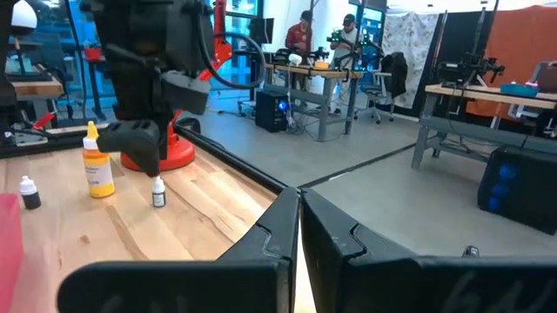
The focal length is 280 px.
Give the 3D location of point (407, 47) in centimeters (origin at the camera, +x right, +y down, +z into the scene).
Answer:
(169.8, -143.3, 365.8)

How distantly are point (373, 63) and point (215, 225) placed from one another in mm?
3943

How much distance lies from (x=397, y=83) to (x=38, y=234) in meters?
4.02

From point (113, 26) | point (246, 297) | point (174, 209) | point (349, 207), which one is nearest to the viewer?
point (246, 297)

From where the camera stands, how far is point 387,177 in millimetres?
2456

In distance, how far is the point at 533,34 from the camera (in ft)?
8.87

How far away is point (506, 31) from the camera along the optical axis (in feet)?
9.28

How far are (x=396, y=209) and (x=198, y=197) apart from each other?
5.923 ft

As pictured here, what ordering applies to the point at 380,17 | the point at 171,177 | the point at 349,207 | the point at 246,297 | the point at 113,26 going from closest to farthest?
the point at 246,297, the point at 113,26, the point at 171,177, the point at 349,207, the point at 380,17

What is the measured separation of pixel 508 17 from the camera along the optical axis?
2793mm

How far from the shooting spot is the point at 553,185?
1.80 meters

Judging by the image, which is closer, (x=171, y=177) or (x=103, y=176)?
(x=103, y=176)

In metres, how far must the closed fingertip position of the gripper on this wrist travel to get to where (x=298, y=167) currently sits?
2.40

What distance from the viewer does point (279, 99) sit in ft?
11.18

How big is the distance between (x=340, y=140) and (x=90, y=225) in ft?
10.14

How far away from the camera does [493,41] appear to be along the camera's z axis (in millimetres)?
2910

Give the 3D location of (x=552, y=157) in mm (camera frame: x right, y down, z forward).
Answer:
(1808, 2, 1843)

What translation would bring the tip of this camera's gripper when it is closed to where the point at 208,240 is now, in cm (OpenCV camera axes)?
(-10.1, 9.1, 26.4)

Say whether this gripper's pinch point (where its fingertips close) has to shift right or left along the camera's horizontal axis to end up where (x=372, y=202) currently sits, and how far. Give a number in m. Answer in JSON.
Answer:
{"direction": "right", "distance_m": 0.675}

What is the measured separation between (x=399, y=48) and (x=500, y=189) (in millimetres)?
2402

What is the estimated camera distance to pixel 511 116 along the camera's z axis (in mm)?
2378

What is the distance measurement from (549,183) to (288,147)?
6.606ft

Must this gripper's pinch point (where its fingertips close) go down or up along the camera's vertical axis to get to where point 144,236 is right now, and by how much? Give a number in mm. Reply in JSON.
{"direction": "down", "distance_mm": 86}

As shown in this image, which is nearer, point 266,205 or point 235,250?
point 235,250

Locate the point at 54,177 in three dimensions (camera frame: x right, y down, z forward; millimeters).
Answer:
(-392, 36, 494)

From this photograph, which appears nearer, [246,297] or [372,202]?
[246,297]

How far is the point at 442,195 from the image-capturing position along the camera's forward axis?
223.8cm
